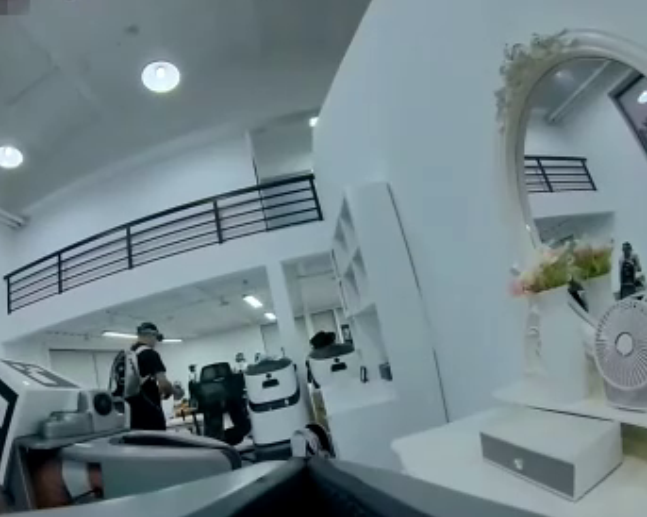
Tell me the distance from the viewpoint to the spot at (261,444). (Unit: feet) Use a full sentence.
The camera is separated from the spot at (261,444) by 8.0 feet.
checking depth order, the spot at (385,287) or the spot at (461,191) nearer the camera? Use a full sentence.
Comparing the spot at (385,287) with the spot at (461,191), the nearer to the camera is the spot at (461,191).
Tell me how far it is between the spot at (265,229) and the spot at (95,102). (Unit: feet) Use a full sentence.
The real-world distance between the spot at (265,229) and the spot at (95,102) is approximately 11.7 feet.
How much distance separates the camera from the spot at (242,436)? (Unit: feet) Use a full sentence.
Measured from the camera, the spot at (242,436) is 8.1 feet away.
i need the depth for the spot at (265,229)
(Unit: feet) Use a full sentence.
Looking through the camera, the spot at (265,229) is about 13.3 feet away.
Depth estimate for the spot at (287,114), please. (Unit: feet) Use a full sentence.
From the lens, the spot at (287,114) is about 15.1 feet away.
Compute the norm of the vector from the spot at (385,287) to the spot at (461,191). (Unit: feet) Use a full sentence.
The distance from the spot at (385,287) to the spot at (461,191) is 2.2 feet.
